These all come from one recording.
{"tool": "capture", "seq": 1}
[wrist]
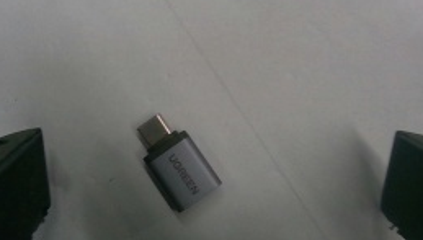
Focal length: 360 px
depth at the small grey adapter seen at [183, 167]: 3.8 inches
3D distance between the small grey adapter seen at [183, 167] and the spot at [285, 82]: 1.6 inches
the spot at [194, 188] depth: 3.8 inches
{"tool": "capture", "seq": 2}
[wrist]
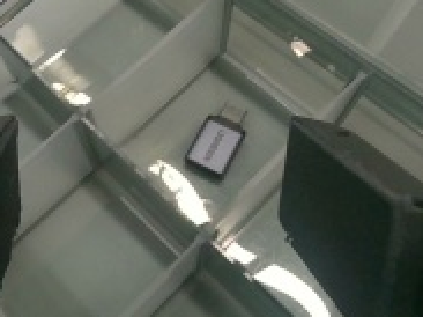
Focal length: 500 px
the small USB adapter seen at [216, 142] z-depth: 6.8 inches
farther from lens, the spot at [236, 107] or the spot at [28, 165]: The spot at [236, 107]
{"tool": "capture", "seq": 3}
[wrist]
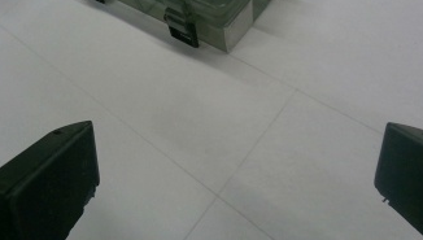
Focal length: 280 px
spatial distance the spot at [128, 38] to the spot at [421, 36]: 9.2 inches
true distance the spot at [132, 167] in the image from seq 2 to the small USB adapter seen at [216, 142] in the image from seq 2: 1.6 inches
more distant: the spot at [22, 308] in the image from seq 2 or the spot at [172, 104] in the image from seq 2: The spot at [172, 104] in the image from seq 2
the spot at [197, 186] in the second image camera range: 6.9 inches
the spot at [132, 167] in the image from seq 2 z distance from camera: 5.6 inches
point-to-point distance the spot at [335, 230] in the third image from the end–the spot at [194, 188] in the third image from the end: 1.7 inches
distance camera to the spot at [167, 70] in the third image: 9.1 inches
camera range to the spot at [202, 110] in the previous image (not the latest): 7.3 inches
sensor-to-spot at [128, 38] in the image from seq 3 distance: 10.0 inches
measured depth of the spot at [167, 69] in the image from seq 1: 4.3 inches
